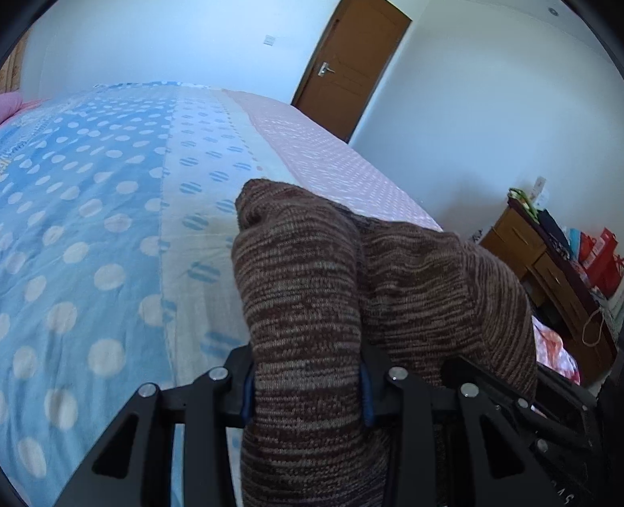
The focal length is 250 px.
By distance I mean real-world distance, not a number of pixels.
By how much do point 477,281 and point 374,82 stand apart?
2855 millimetres

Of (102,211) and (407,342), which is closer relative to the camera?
(407,342)

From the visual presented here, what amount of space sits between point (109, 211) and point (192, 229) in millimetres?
107

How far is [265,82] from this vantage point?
5.871ft

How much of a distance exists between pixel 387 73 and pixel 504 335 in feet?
9.859

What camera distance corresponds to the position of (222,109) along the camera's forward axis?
622mm

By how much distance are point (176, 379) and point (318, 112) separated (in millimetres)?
2583

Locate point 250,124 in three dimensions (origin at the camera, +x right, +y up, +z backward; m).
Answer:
(-0.164, 0.352, -0.584)

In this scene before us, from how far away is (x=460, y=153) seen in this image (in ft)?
5.544

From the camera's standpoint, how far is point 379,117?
7.701 feet

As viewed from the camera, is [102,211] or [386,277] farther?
[102,211]

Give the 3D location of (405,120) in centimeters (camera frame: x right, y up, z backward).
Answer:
(94.6, 135.8, -209.5)

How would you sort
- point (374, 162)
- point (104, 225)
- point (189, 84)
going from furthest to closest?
1. point (374, 162)
2. point (189, 84)
3. point (104, 225)

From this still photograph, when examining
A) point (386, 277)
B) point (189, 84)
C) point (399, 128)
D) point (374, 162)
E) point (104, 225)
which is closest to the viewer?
point (386, 277)

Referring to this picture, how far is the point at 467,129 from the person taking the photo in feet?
5.217

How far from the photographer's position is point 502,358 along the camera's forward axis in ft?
0.292

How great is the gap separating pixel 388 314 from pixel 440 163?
2233mm

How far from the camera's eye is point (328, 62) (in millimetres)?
1808

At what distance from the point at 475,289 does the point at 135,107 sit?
80.5 cm

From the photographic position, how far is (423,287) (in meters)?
0.124

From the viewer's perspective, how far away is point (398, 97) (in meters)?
2.105

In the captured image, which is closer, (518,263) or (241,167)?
(241,167)

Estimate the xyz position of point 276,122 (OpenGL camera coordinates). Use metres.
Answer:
(-0.110, 0.411, -0.685)
